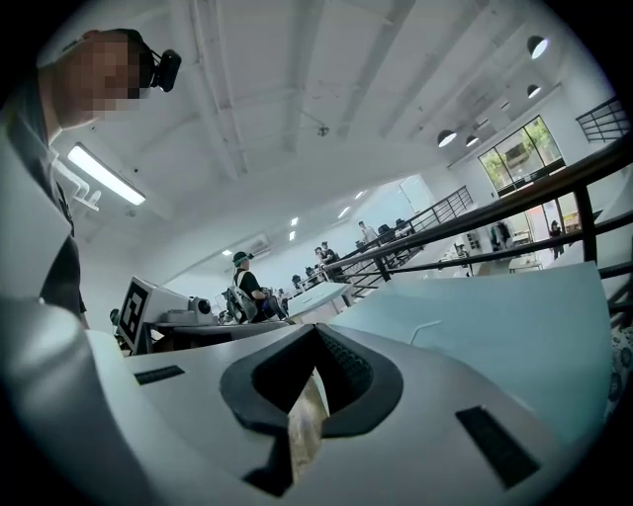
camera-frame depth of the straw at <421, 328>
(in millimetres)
Looks like 472 millimetres.
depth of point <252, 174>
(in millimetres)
Looks like 2843 millimetres.
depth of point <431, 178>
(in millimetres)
Looks like 4241 millimetres.
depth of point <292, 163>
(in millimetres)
Looks like 3110 millimetres.
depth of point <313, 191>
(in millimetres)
Looks like 3229 millimetres.
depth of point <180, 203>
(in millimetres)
Looks like 2308 millimetres.
